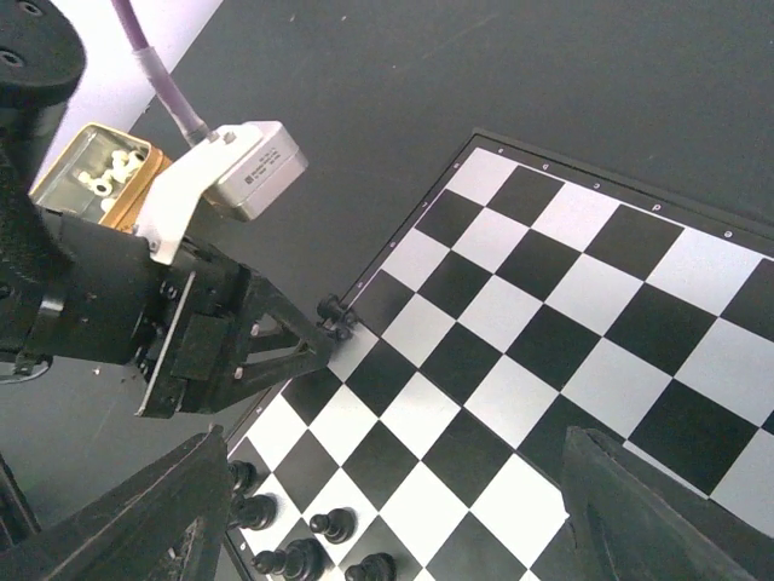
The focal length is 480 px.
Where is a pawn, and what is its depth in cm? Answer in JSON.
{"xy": [336, 525], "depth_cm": 22.1}
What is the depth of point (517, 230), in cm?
25.3
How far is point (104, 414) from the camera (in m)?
0.378
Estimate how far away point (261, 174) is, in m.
0.200
